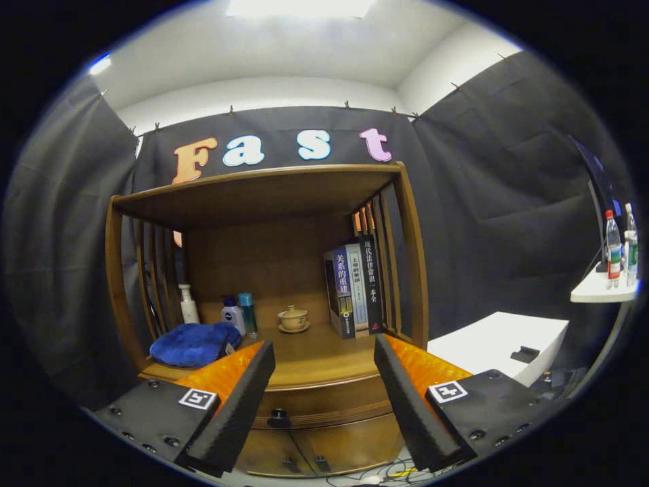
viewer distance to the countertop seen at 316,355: 431 millimetres
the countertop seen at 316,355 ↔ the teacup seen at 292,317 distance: 184 millimetres
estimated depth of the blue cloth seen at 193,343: 375 millimetres
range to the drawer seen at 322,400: 307 millimetres
